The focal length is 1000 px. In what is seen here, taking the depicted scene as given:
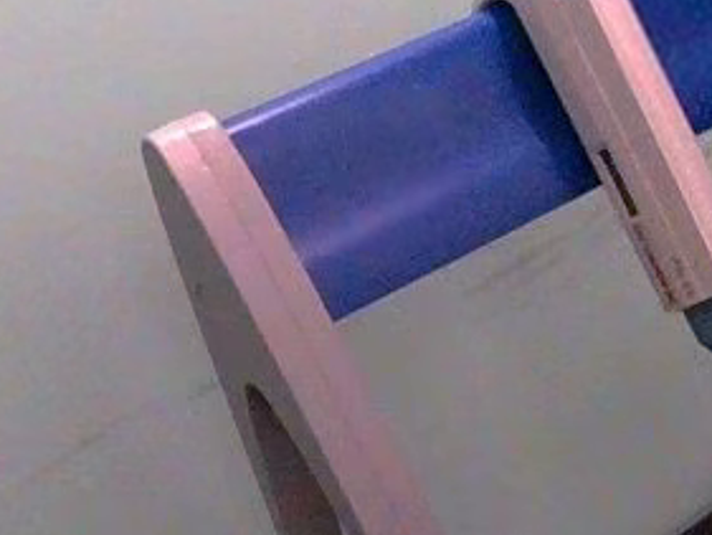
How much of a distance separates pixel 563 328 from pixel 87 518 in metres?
0.215

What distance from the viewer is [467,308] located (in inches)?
16.49

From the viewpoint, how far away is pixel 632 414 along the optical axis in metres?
0.452

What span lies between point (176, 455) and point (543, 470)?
16.2 centimetres

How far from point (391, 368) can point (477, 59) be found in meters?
0.205

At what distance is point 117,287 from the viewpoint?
365mm

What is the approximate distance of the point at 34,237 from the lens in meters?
0.352

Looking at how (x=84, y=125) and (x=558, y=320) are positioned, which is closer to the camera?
(x=84, y=125)

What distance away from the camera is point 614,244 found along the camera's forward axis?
0.444 m

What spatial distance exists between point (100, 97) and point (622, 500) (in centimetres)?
28.4

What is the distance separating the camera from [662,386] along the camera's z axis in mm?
457

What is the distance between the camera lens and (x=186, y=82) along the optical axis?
36.8 centimetres

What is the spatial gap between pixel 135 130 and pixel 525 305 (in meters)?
0.178

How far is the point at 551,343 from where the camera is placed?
0.435m

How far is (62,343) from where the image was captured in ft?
1.178

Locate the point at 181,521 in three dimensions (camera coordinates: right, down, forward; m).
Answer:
(-0.068, 0.099, 0.381)

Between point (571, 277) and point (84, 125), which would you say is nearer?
point (84, 125)

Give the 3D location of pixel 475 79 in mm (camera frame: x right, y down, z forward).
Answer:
(25, -40, 221)

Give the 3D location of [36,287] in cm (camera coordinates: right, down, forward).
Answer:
(-11.5, 0.7, 35.4)

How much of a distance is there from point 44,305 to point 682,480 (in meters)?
0.296
